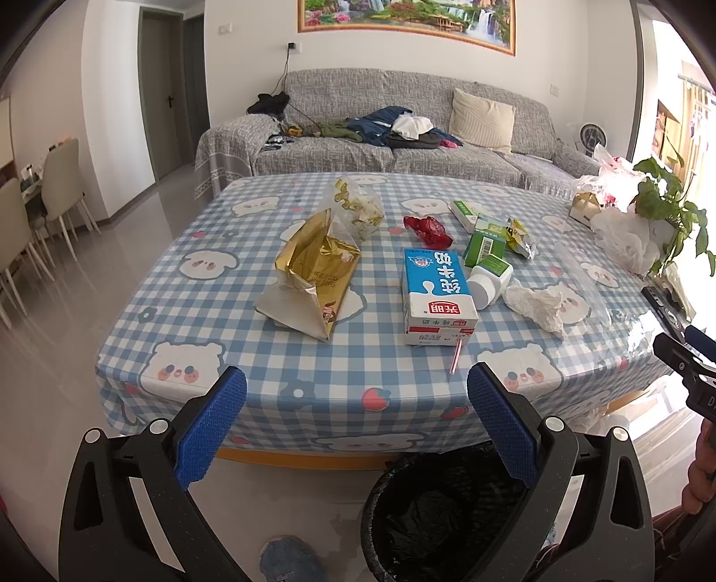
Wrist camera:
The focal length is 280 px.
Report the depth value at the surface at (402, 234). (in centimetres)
Depth: 42.6 centimetres.
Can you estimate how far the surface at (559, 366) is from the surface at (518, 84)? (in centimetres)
About 222.0 centimetres.
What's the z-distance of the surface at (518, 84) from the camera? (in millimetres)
I'd say 1334 millimetres.
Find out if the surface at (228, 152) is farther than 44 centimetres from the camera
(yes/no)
yes
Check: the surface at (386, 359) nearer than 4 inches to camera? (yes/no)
no
